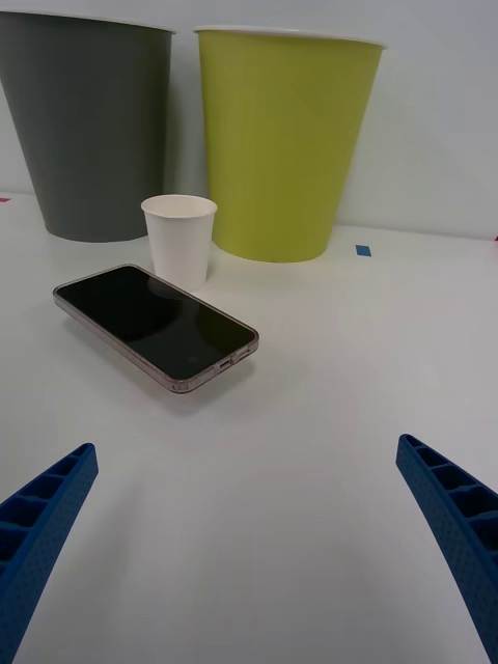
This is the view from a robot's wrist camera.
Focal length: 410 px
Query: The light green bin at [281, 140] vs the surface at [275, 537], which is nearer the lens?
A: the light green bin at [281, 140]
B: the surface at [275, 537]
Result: B
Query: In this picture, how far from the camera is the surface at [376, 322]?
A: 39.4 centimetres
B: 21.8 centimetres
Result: A
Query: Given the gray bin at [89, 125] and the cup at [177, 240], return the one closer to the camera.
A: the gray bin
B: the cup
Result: B
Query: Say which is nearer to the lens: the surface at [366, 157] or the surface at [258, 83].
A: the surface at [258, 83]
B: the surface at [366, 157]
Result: A
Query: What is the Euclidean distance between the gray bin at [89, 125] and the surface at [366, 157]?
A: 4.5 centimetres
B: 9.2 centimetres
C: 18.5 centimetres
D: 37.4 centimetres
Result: D
